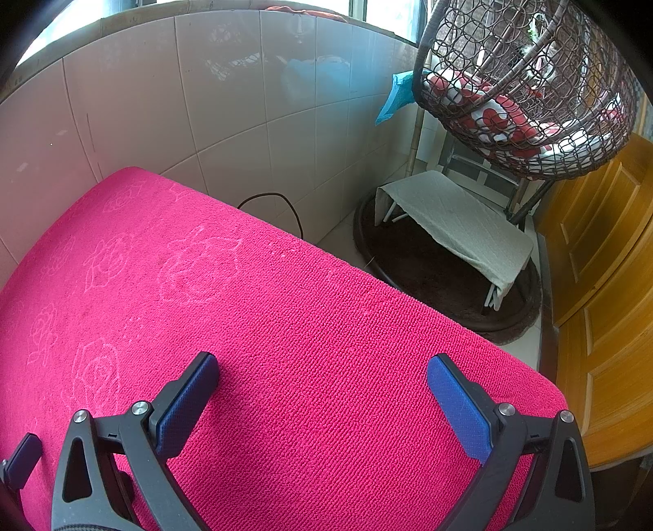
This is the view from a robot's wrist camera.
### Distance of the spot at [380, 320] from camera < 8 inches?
Yes

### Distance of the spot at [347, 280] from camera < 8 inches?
Yes

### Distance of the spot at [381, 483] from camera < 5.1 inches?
Yes

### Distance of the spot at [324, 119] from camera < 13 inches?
No

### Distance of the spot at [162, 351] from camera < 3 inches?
No

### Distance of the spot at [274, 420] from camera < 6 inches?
Yes

